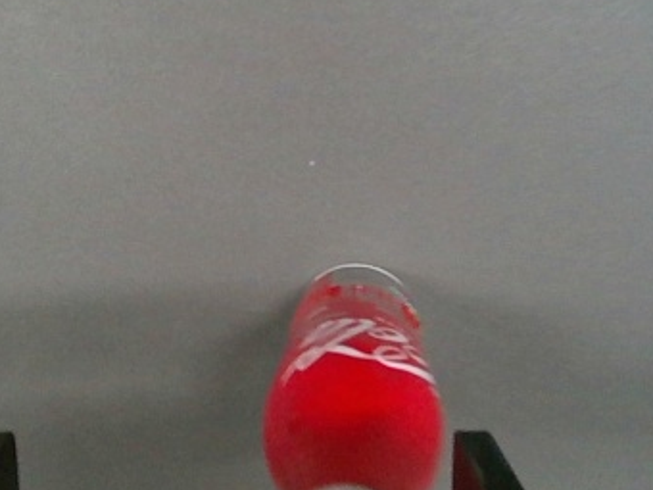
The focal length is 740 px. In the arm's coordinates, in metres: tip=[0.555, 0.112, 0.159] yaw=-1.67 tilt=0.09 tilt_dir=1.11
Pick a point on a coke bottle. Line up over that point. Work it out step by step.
Coke bottle: at (352, 406)
Spot straight below the gripper: (286, 282)
Offset right in the image ≈ 0.026 m
Offset up in the image ≈ -0.003 m
Image right, in the arm's axes = (cos(yaw), sin(yaw)) = (cos(-1.67), sin(-1.67)) = (-0.099, -0.995)
Image up, in the arm's axes = (-sin(yaw), cos(yaw)) = (0.995, -0.099)
Move = offset right × image right + offset up × image up = 0.026 × (-0.099, -0.995) + (-0.003) × (0.995, -0.099) = (-0.006, -0.026) m
Target = tip + move = (0.555, 0.112) + (-0.006, -0.026) = (0.549, 0.086) m
Distance to move = √((-0.006)² + (-0.026)²) = 0.027 m
Lined up to begin with (within 0.02 m)? 0.027 ≥ 0.02, so no
